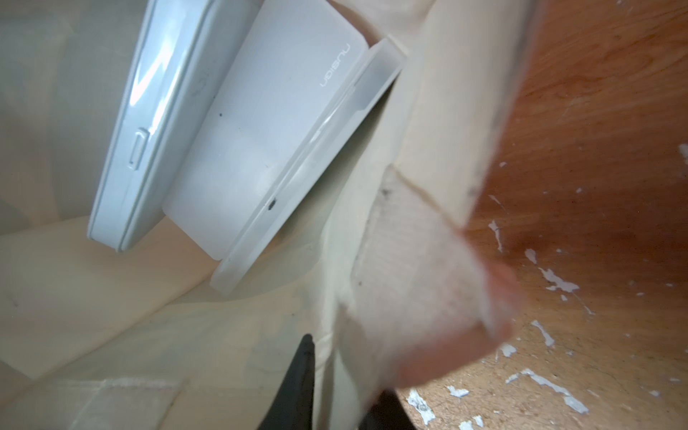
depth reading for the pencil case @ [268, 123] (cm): 17.1
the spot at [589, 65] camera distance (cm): 16.9
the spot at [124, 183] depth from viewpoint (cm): 16.8
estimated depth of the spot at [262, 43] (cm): 15.7
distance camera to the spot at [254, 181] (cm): 18.5
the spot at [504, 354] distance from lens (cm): 17.0
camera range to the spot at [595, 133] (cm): 16.2
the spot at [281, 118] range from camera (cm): 16.7
